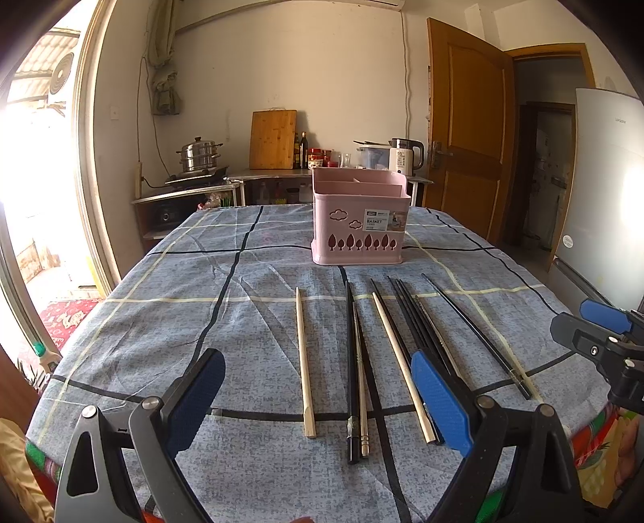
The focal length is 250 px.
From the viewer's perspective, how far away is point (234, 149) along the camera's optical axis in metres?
1.532

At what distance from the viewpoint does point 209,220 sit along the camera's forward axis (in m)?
0.592

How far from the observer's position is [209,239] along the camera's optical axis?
0.460 meters

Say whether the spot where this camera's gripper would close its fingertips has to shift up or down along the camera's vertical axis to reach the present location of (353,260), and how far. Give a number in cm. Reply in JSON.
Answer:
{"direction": "up", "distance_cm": 6.9}

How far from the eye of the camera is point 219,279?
1.110 ft

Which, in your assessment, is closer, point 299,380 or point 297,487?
point 297,487

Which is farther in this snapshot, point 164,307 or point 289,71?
point 289,71

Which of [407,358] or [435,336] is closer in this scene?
[407,358]

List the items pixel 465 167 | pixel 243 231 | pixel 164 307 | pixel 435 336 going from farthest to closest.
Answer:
pixel 465 167
pixel 243 231
pixel 164 307
pixel 435 336

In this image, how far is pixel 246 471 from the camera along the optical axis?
0.125 m

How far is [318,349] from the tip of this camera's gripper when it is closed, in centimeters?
10.6

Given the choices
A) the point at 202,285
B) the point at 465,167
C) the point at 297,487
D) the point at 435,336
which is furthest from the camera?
the point at 465,167

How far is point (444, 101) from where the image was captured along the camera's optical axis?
110.7 centimetres

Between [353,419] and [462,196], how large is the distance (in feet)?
5.780

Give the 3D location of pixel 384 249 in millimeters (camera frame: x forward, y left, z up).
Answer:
(387, -105, 52)

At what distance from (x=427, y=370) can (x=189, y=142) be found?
6.557 feet

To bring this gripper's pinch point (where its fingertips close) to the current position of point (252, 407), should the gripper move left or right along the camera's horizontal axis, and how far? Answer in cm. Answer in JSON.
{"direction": "left", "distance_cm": 5.2}

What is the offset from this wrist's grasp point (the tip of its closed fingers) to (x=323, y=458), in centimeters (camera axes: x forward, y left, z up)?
(0.9, -0.3, -8.7)

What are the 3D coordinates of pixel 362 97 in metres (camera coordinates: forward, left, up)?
(1.391, -0.312, 1.322)

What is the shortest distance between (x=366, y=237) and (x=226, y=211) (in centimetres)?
45.0

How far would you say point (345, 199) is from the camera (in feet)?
1.100

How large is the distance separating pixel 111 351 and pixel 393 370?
1.001 ft

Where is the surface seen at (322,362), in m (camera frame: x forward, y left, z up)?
(0.218, -0.003, -0.074)

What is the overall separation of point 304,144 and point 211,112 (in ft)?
2.482

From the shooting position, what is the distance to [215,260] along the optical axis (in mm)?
388

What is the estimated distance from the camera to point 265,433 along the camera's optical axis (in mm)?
154

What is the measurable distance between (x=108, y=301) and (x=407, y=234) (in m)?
0.575
